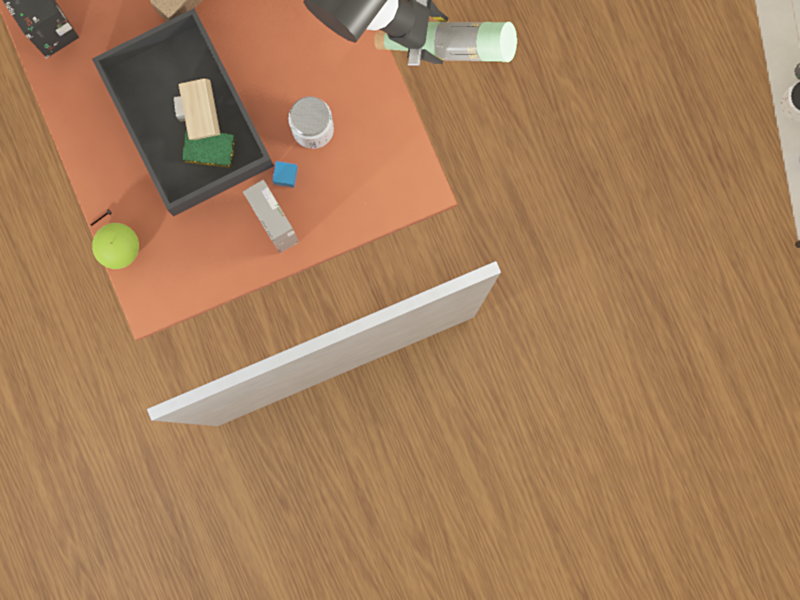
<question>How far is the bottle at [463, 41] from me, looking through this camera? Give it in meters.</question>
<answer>Around 2.44 m</answer>
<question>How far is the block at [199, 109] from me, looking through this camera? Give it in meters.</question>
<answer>Around 2.72 m</answer>
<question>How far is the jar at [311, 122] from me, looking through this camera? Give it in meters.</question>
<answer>Around 2.68 m</answer>
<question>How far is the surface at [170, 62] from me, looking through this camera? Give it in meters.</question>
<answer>Around 2.81 m</answer>
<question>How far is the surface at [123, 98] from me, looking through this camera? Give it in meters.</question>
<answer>Around 2.80 m</answer>
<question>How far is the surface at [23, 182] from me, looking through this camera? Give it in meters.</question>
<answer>Around 3.64 m</answer>
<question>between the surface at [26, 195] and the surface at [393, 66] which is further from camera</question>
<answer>The surface at [26, 195]</answer>
